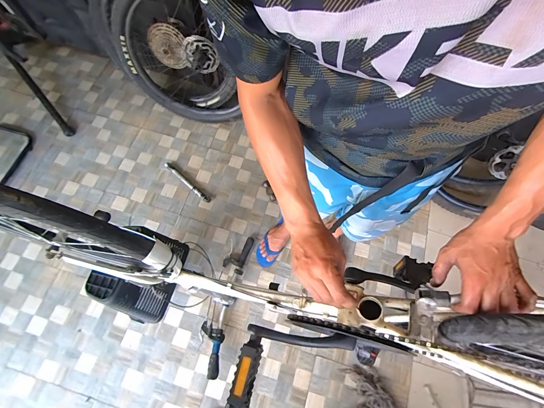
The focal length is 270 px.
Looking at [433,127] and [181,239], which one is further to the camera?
[181,239]

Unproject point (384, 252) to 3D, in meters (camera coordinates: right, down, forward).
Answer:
(0.537, 0.232, 1.281)

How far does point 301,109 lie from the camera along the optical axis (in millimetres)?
371

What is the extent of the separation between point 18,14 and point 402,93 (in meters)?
1.509

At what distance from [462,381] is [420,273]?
863 mm

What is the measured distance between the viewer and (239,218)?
4.315 feet

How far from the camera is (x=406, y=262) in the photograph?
1.921ft

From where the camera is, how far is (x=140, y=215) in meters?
1.299

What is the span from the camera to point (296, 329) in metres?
1.155

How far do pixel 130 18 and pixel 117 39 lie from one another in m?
0.101

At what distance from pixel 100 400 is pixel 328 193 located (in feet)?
3.983

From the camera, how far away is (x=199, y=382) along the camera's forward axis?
42.33 inches

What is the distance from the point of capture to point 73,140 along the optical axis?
1.446 metres

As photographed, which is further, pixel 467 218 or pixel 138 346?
pixel 467 218

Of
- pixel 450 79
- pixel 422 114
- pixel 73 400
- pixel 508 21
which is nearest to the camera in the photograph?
pixel 508 21

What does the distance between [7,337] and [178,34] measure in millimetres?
1422

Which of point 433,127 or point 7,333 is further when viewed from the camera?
point 7,333

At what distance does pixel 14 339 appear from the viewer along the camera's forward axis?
1.088 m

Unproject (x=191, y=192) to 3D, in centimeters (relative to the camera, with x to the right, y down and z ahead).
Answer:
(-41.2, -5.8, 137.3)

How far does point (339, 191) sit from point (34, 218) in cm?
51.5

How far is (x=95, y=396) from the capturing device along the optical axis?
3.458 ft

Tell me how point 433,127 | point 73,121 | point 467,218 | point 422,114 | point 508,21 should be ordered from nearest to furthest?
point 508,21 < point 422,114 < point 433,127 < point 467,218 < point 73,121

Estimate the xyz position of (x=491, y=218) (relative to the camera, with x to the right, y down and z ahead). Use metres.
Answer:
(0.319, 0.021, 0.391)
